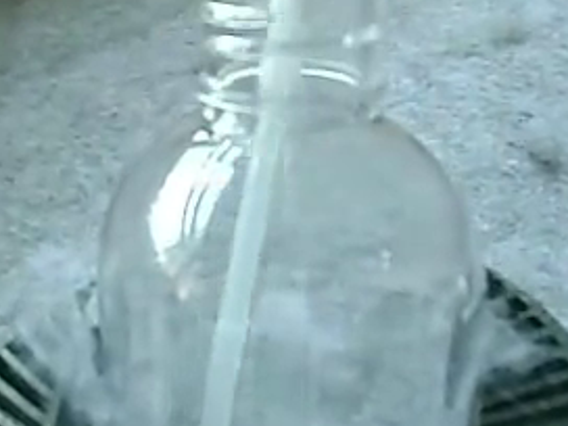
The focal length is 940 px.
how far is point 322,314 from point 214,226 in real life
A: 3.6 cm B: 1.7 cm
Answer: B: 1.7 cm
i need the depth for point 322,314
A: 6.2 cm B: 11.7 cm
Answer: B: 11.7 cm
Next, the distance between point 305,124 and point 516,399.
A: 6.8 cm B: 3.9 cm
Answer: B: 3.9 cm
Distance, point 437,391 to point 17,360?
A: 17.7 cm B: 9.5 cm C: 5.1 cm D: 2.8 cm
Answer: C: 5.1 cm
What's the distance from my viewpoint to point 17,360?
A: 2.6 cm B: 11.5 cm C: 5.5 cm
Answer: B: 11.5 cm
